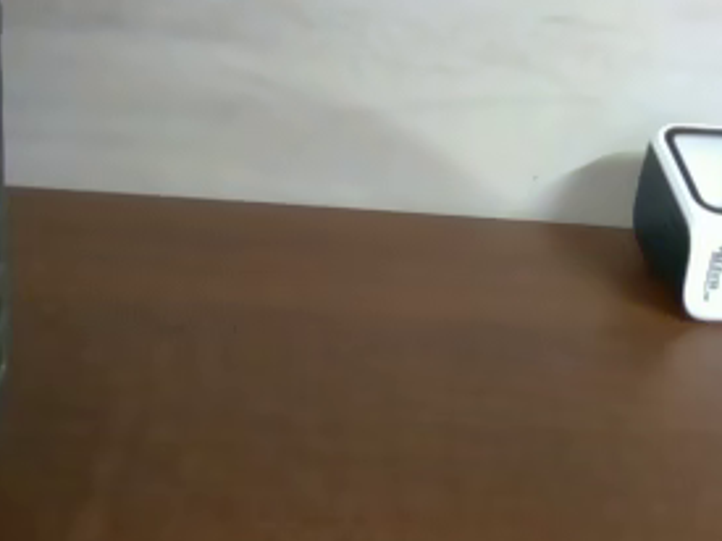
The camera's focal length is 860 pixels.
<question>How far away does the surface at column 508, row 85 sit from the point where this was shot? In m, please. A rough figure will do.</question>
<answer>0.59 m</answer>
<question>Tell me whether the surface at column 82, row 177 is closer to the camera than the surface at column 119, row 539.</question>
<answer>no</answer>
<question>Measure the surface at column 119, row 539 to the surface at column 263, row 85, straight line. In m, please. A rough figure will do.</question>
<answer>0.35 m</answer>
<question>Tell me the distance from the viewpoint to the surface at column 413, row 124. In m, please. A rough figure will do.</question>
<answer>0.61 m</answer>
<question>1 m — is the surface at column 263, row 85 closer than that to the camera?</question>
<answer>yes</answer>
<question>From the camera's point of view, which is nearer: the surface at column 27, row 284 or the surface at column 164, row 166?</question>
<answer>the surface at column 27, row 284</answer>
